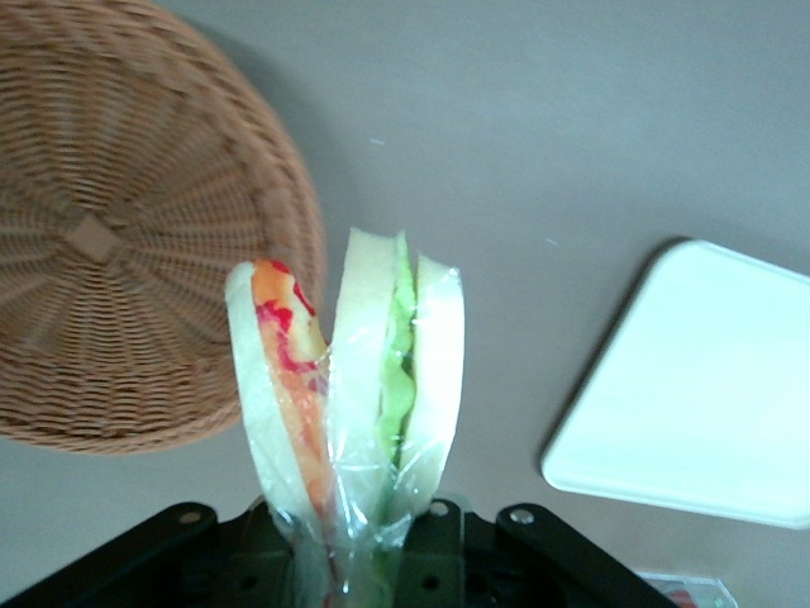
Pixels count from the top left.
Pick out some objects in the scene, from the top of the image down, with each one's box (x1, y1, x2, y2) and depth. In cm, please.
brown wicker basket: [0, 0, 325, 452]; 29.6 cm
white plastic tray: [542, 241, 810, 528]; 46.2 cm

